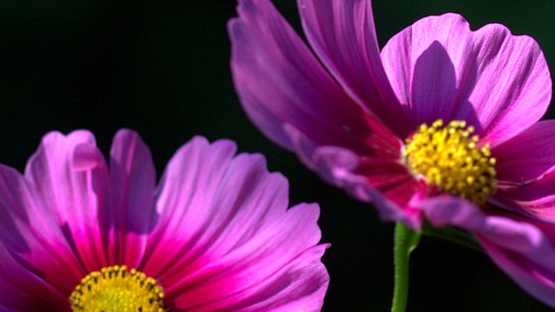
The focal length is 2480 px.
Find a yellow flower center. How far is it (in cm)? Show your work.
Position in the image: (117, 307)
Endpoints: (71, 310), (163, 305)
Apparent size = sqrt((163 - 71)^2 + (310 - 305)^2) = 92 px
Physical size: about 1.6 cm
Depth = focal length * physical size / apparent size = 2480 * 1.6 / 92 = 43.1 cm
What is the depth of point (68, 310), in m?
0.429
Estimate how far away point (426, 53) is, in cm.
43.3
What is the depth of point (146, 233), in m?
0.443
